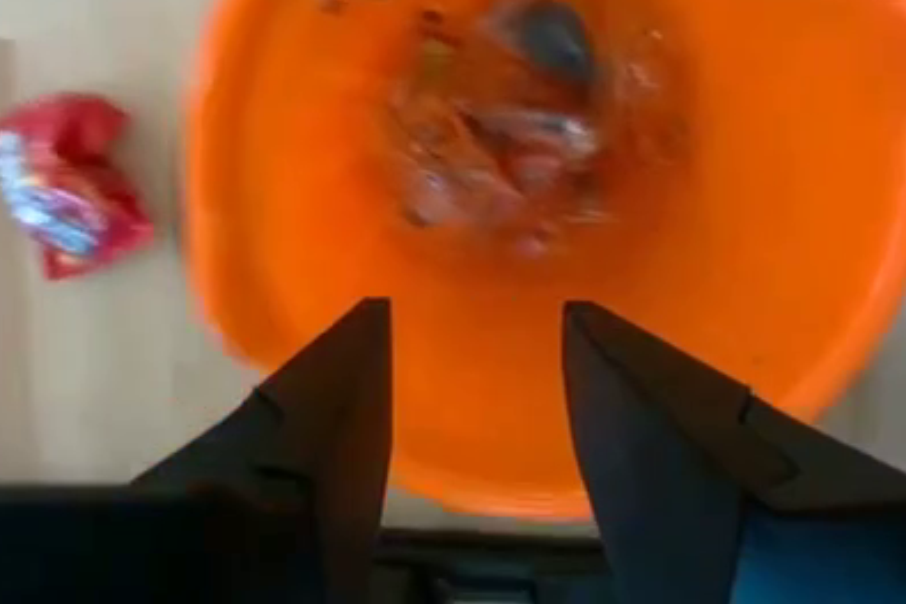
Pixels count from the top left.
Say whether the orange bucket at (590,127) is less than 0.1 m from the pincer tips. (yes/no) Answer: No
